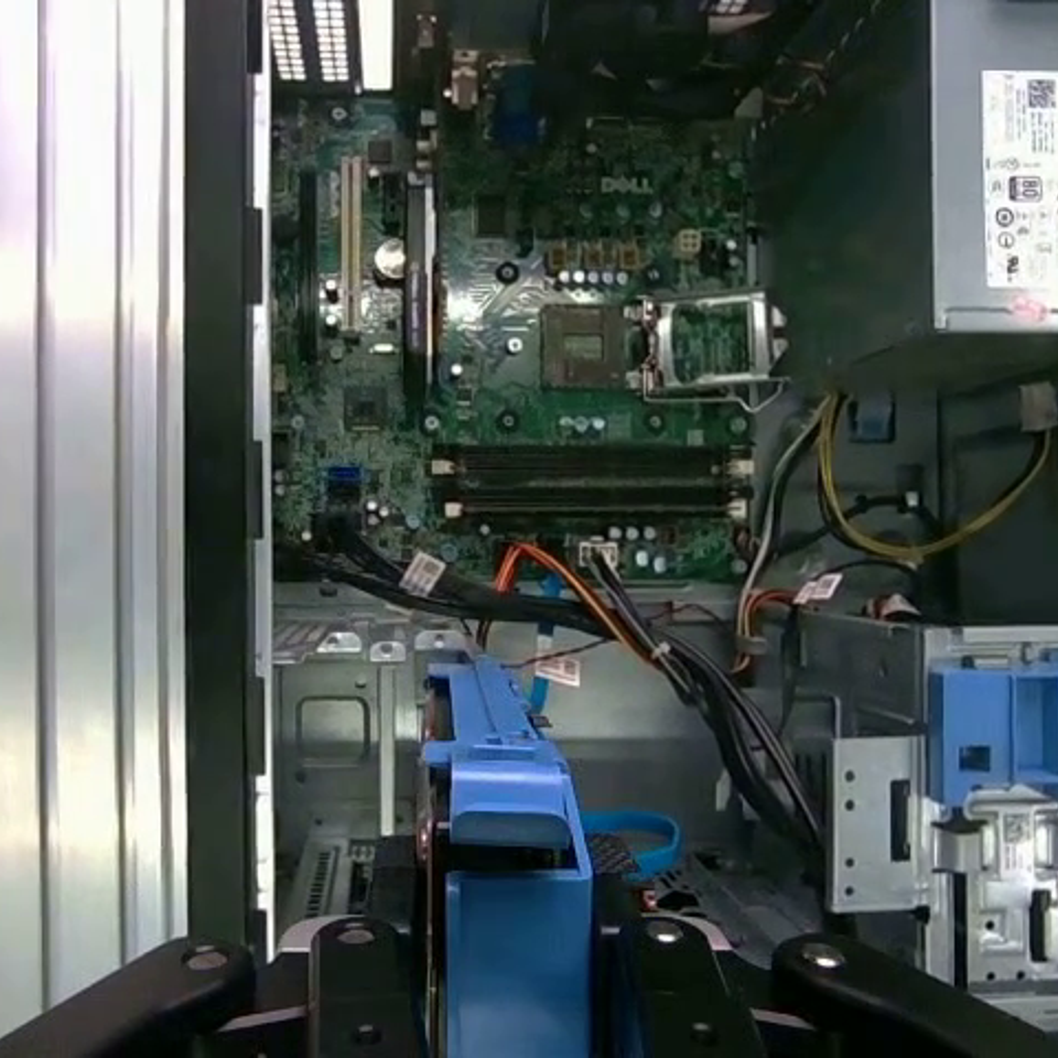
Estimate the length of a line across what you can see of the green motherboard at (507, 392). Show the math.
Actual size ≈ 20.3 cm
Opposite edges: (502, 542), (517, 143)
Size in the image = √((517 − 502)² + (542 − 143)²) = 399 px
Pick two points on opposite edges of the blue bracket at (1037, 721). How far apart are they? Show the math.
Actual size ≈ 4.4 cm
Opposite edges: (1037, 665), (1039, 790)
Size in the image = √((1039 − 1037)² + (790 − 665)²) = 125 px
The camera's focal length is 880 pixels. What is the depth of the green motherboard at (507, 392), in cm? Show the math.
Distance = focal length × actual size / size in the image = 880 × 20.3 / 399 = 44.8 cm
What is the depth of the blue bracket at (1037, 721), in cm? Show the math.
Distance = focal length × actual size / size in the image = 880 × 4.4 / 125 = 31.0 cm
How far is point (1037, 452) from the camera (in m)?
0.382
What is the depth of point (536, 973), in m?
0.119
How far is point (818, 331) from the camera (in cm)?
39.2
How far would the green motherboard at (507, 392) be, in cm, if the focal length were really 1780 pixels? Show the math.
Distance = focal length × actual size / size in the image = 1780 × 20.3 / 399 = 90.6 cm
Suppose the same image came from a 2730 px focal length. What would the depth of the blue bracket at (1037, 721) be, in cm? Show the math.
Distance = focal length × actual size / size in the image = 2730 × 4.4 / 125 = 96.1 cm
